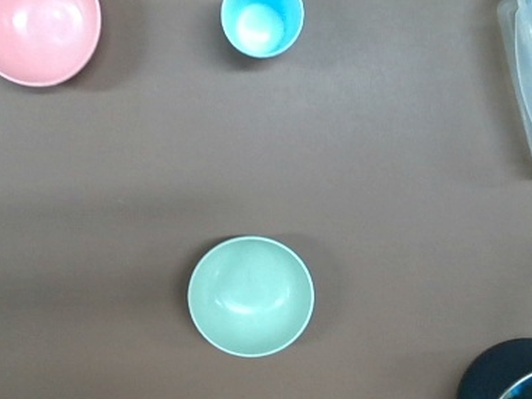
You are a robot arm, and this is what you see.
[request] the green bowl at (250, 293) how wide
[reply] 0.138 metres.
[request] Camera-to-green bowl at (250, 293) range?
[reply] 0.628 metres.
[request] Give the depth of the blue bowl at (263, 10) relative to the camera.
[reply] 0.565 metres.
